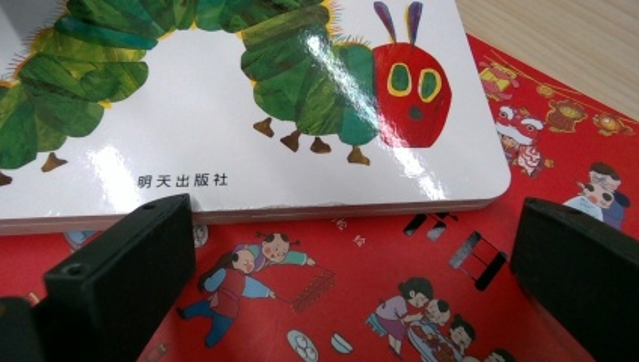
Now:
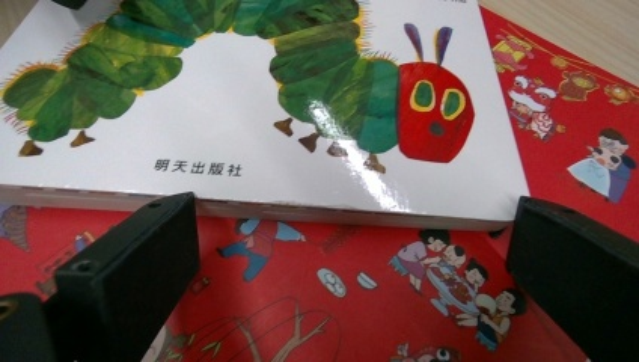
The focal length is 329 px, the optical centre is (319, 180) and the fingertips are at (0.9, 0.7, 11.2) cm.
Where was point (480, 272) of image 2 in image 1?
[466, 330]
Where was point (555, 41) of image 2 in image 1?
[540, 68]
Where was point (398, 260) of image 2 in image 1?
[376, 318]
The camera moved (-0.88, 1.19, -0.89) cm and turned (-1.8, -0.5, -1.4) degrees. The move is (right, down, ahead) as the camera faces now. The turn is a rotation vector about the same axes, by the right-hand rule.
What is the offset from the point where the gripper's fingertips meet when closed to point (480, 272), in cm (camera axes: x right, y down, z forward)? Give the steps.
Same point in image 1: (466, 330)
Lens distortion: small
Without the rotation = (466, 330) rotated by (1.8, 0.5, 1.4) degrees = (464, 322)
Parallax in y = 322 - 272 = 50 px
Pixels from centre = 322 - 180 = 142 px
Depth = (focal length * move down - pixels from centre * move ahead) / parallax = (329 * 1.19 - 142 * (-0.89)) / 50 = (391.51 - (-126.38)) / 50 = 517.89 / 50 = 10.4 cm
Right of the camera = (x - centre x) * depth / focal length = (480 - 319) * 10.4 / 329 = 5.1 cm
Down from the camera = (y - centre y) * depth / focal length = (272 - 180) * 10.4 / 329 = 2.9 cm
From the fingertips = (right, down, depth) - fingertips = (5.1, 2.9, 10.4) - (0.9, 0.7, 11.2) = (4.2, 2.2, -0.8) cm
Between the fingers? no
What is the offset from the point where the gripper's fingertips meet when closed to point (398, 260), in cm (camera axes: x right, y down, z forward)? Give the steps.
Same point in image 1: (376, 318)
Lens distortion: small
Without the rotation = (376, 318) rotated by (1.8, 0.5, 1.4) degrees = (375, 308)
Parallax in y = 308 - 260 = 48 px
Pixels from centre = 308 - 180 = 128 px
Depth = (focal length * move down - pixels from centre * move ahead) / parallax = (329 * 1.19 - 128 * (-0.89)) / 48 = (391.51 - (-113.92)) / 48 = 505.43 / 48 = 10.5 cm
Right of the camera = (x - centre x) * depth / focal length = (398 - 319) * 10.5 / 329 = 2.5 cm
Down from the camera = (y - centre y) * depth / focal length = (260 - 180) * 10.5 / 329 = 2.6 cm
From the fingertips = (right, down, depth) - fingertips = (2.5, 2.6, 10.5) - (0.9, 0.7, 11.2) = (1.6, 1.9, -0.7) cm
Between the fingers? maybe
